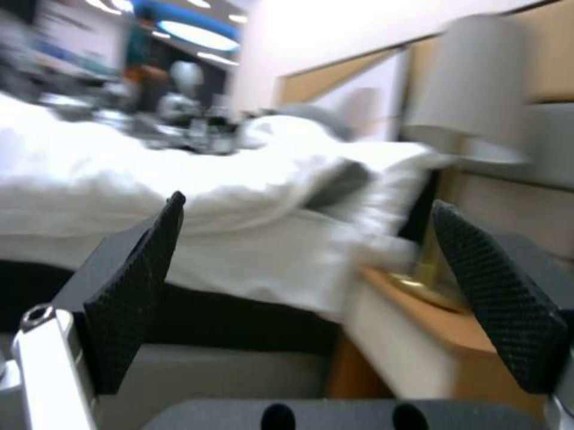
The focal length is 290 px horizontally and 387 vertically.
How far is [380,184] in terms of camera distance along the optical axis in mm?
959

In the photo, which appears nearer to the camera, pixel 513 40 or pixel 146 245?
pixel 146 245

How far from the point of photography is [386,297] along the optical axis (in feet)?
2.473

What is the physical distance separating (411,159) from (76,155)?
36.29 inches

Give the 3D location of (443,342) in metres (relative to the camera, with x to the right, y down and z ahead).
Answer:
(0.317, 0.186, 0.576)

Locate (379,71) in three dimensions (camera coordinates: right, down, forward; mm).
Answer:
(432, -509, 1324)

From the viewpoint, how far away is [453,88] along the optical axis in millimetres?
667

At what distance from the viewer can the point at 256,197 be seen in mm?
706

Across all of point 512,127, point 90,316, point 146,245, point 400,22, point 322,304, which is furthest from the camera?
point 400,22

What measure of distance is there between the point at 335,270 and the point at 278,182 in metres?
0.268

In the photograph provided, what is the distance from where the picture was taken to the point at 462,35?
683 millimetres

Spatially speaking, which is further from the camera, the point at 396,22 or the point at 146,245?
the point at 396,22

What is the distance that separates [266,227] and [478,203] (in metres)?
0.656

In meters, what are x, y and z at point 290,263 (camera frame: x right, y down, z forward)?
(0.013, 0.092, 0.801)

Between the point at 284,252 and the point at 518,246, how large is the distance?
711 mm

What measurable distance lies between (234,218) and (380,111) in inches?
35.23

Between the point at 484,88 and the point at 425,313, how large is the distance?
1.340 ft

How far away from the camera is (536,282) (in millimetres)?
74

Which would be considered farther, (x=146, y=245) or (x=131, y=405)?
(x=131, y=405)

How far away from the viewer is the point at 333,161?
85.3 cm

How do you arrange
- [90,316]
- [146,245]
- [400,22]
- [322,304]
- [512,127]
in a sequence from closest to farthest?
[90,316] < [146,245] < [512,127] < [322,304] < [400,22]

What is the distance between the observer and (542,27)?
77.3 cm

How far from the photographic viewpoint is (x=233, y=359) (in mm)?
809
